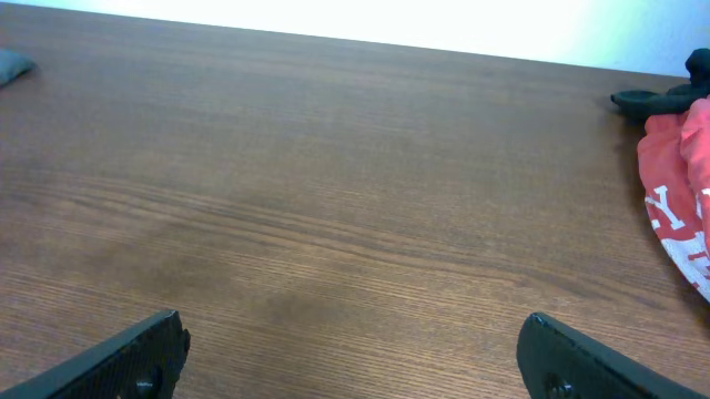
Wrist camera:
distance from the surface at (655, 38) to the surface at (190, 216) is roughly 0.652 meters
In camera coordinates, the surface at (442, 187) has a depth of 0.340 meters.
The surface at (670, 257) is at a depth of 0.290 meters.
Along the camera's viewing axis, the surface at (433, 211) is 0.318 meters out.
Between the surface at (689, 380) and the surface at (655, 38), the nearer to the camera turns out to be the surface at (689, 380).
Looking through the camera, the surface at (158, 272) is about 0.262 meters away.
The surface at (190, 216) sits 0.301 meters from the camera.
